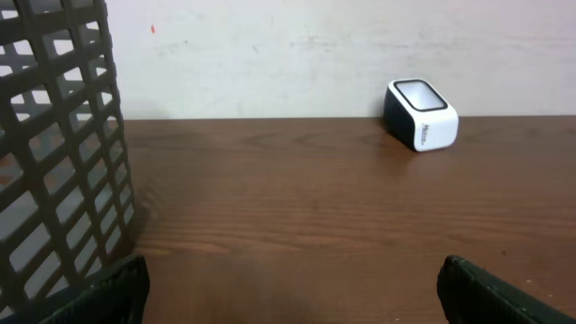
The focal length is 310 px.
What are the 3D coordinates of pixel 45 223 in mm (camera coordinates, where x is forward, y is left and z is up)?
(189, 151, -38)

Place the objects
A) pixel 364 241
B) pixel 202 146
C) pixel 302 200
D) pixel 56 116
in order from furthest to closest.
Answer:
pixel 202 146
pixel 302 200
pixel 364 241
pixel 56 116

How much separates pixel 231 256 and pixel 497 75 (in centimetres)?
63.1

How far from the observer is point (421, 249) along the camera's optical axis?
1.071 ft

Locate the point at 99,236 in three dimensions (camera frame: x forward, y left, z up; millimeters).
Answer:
(263, 163, -64)

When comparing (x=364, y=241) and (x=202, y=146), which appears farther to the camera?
(x=202, y=146)

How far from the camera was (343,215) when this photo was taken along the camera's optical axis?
1.223 ft

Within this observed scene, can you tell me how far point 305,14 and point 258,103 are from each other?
18.6cm

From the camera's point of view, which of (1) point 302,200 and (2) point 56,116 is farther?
(1) point 302,200

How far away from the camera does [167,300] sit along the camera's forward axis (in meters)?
0.28

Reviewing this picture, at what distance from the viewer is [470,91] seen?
62.7 centimetres

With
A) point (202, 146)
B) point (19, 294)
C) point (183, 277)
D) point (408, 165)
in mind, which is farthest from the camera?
point (202, 146)

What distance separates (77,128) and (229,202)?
0.20 meters

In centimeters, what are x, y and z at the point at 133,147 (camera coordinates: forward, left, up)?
(51.6, 26.0, 2.4)

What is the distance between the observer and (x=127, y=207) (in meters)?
0.32

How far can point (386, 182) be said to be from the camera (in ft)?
1.41

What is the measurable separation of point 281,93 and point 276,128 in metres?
0.07

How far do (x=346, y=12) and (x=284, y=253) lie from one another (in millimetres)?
430

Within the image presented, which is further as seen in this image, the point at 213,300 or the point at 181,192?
the point at 181,192

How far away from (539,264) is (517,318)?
0.33 meters

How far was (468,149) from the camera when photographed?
510 mm

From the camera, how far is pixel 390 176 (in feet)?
1.46

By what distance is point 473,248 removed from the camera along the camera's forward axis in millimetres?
326
